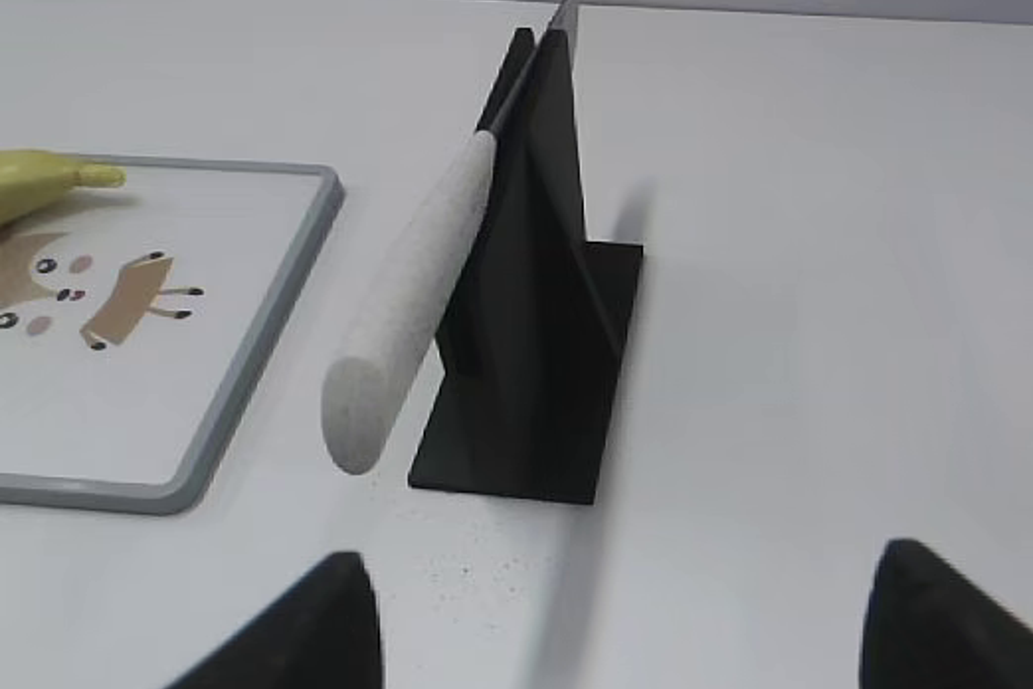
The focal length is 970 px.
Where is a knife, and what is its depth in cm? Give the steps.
Location: (406, 303)
Opposite edges: (399, 236), (464, 266)
Size in the image = sqrt((464 - 399)^2 + (266 - 236)^2) = 72 px
Physical size ≈ 2.1 cm
Depth = focal length * physical size / size in the image = 970 * 2.1 / 72 = 28.3 cm
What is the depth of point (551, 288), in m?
0.395
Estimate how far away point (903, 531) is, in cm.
38.0
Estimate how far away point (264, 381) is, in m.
0.443
